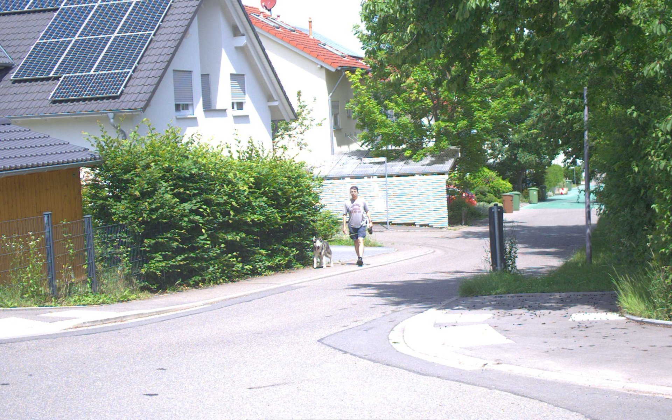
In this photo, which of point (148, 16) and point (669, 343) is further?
point (148, 16)

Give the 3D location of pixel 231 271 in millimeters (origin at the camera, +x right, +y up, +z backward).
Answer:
(-1816, -1164, -21285)

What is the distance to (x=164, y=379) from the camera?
9269mm

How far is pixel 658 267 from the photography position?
13.2 metres

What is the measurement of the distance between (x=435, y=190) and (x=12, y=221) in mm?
32091

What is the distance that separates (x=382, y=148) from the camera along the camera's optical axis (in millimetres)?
51533

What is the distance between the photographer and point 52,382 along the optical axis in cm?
912

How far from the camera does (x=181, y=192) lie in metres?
19.3

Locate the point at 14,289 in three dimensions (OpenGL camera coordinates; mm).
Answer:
(-3925, -1021, -14730)

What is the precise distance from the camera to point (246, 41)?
34.9 metres

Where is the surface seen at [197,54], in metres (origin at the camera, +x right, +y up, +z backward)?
(-3.55, 3.93, -31.28)

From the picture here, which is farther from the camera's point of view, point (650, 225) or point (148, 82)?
point (148, 82)

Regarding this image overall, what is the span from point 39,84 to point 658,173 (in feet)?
65.5

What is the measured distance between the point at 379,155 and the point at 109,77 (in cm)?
2352

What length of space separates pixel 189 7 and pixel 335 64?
20.4 metres

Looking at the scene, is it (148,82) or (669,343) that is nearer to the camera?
(669,343)

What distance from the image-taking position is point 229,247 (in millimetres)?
20859

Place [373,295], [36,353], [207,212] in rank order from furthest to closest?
[207,212], [373,295], [36,353]

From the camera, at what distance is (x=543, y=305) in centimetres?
1456

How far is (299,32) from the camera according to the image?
53.9 m

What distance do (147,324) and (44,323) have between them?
127cm

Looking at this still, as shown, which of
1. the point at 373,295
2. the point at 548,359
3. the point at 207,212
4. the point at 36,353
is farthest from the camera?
the point at 207,212

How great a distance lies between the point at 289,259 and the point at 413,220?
904 inches
